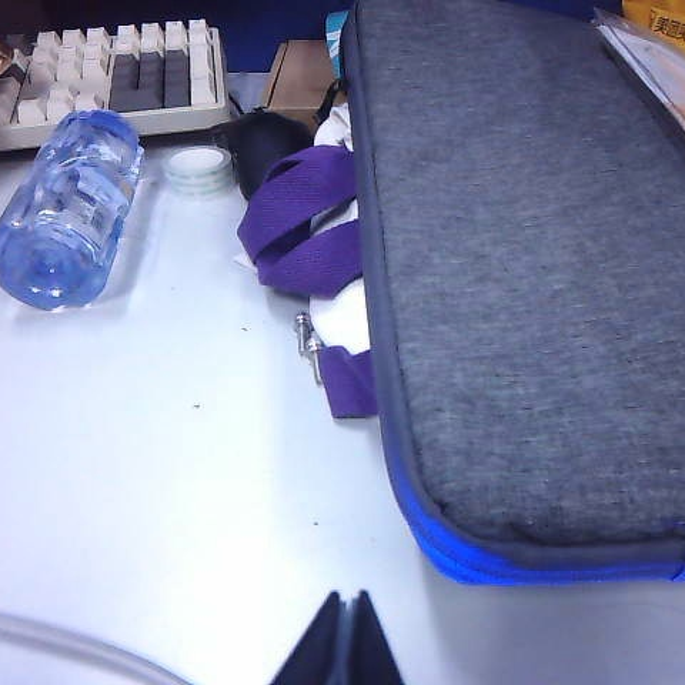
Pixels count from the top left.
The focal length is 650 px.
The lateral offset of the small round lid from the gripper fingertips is 5in to the left.
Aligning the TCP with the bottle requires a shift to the left.
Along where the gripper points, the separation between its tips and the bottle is 10in.
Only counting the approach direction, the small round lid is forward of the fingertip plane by 15in.
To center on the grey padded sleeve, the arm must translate right.
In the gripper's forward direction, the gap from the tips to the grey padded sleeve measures 7in.
